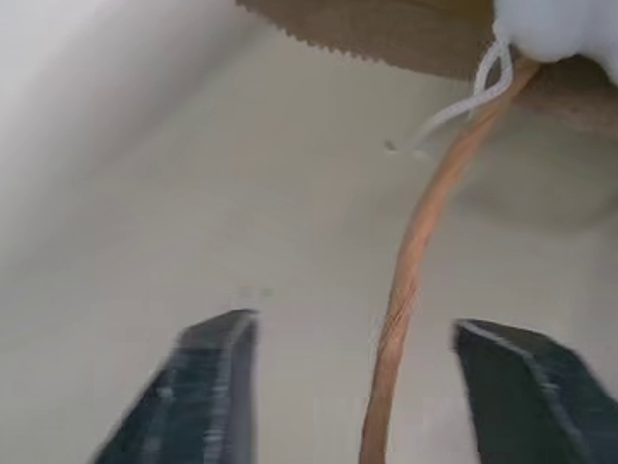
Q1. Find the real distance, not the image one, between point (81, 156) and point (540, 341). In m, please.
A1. about 0.19 metres

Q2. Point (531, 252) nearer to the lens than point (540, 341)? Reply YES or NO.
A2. NO

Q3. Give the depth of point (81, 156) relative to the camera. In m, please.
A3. about 0.24 metres

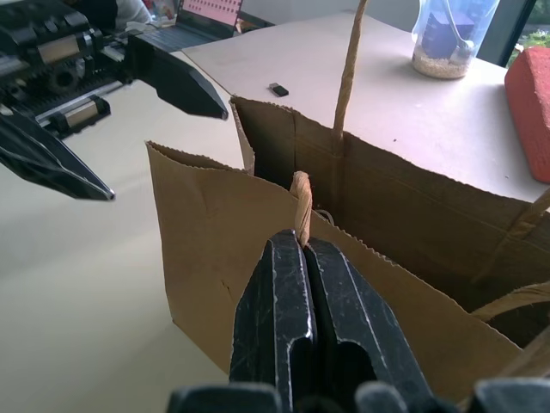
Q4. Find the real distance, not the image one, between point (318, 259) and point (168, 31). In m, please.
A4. about 1.05 metres

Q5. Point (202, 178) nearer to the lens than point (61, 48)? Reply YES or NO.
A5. YES

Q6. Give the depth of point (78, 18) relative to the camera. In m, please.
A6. about 0.17 metres

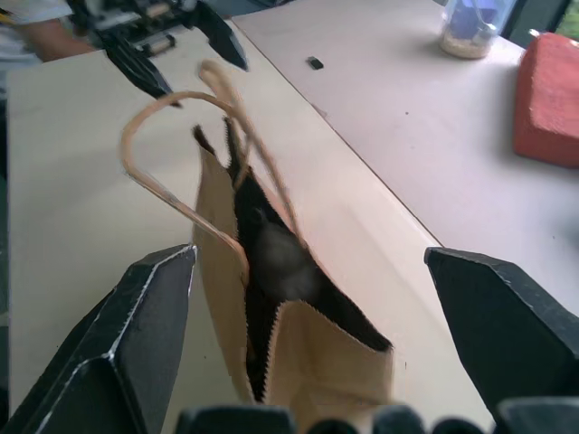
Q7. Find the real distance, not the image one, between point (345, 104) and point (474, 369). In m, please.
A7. about 0.46 metres

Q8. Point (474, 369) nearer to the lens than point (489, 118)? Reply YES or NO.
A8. YES

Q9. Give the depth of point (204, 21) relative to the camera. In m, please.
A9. about 0.28 metres

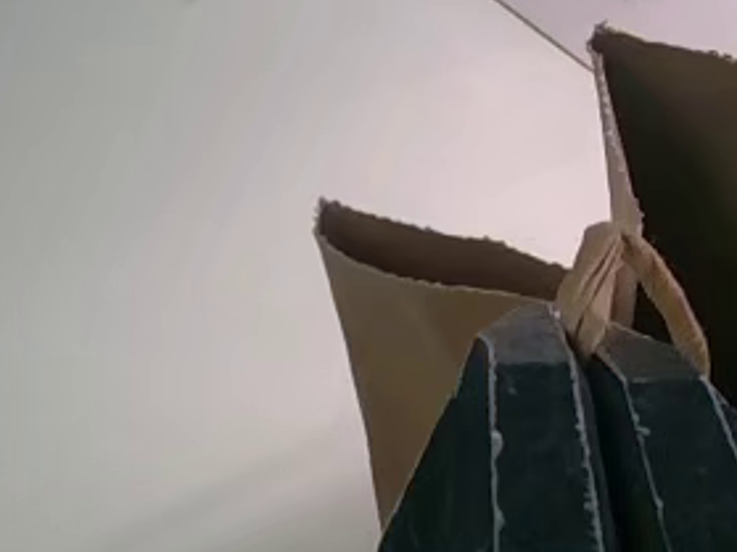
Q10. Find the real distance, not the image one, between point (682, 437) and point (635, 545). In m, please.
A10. about 0.01 metres

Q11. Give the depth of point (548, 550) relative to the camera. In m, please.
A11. about 0.06 metres

